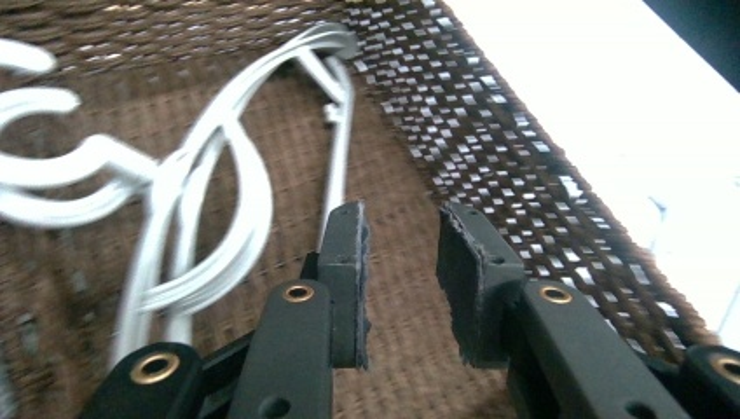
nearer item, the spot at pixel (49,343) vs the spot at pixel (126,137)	The spot at pixel (49,343).
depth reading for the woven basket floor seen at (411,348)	24.7 centimetres.
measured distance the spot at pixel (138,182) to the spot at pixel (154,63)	15.8 centimetres.
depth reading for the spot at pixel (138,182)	18.3 centimetres.
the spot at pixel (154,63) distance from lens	29.2 centimetres.
